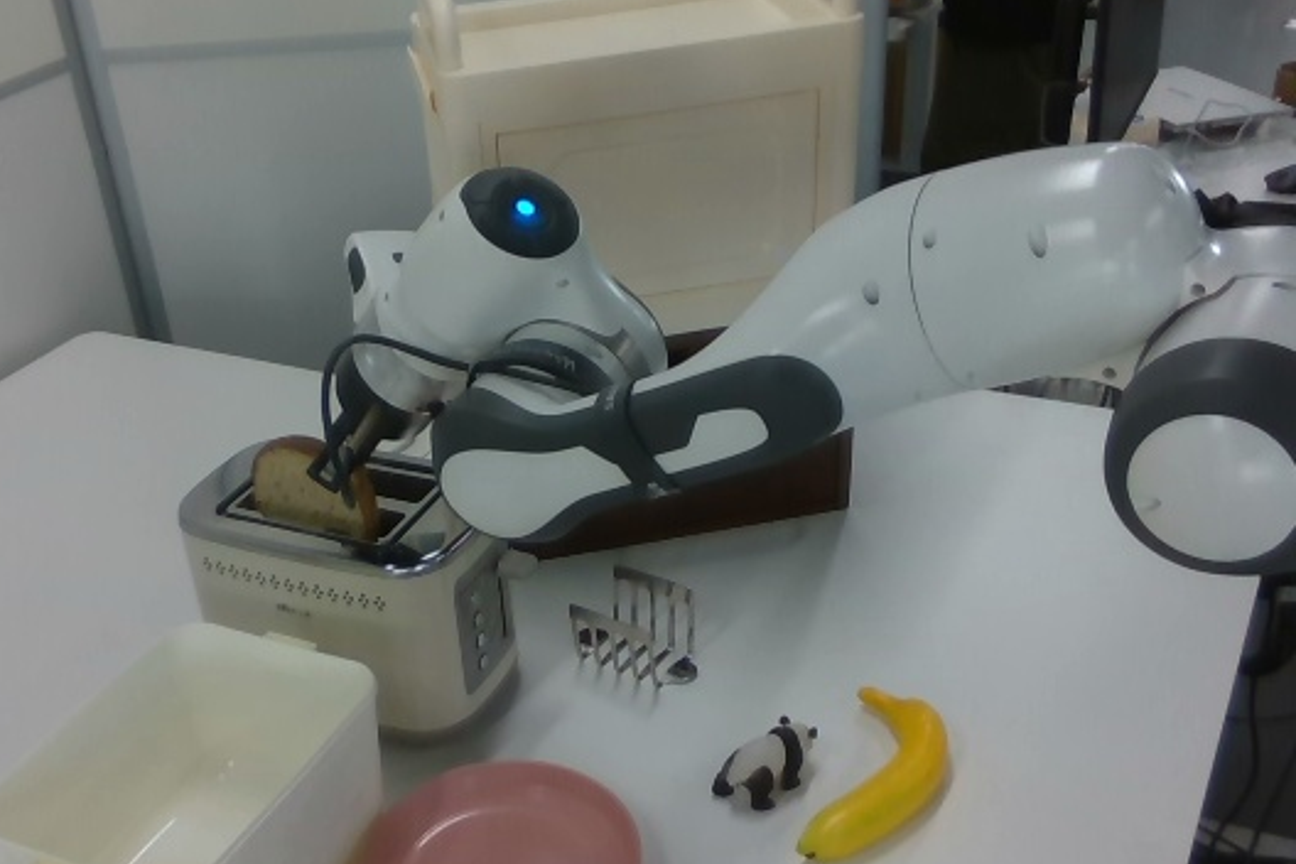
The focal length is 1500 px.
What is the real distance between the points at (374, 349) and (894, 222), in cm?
36.1
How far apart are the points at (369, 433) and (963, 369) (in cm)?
43.9
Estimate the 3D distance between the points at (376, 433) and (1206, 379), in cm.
55.8
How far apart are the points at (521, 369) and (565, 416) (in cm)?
6.2
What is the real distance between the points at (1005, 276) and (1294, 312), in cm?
11.9
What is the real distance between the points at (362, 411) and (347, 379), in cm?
2.4
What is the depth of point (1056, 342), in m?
0.685
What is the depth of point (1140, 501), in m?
0.634
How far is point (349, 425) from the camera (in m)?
1.029
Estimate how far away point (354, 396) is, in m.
1.007
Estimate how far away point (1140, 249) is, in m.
0.652
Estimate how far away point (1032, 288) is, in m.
0.673
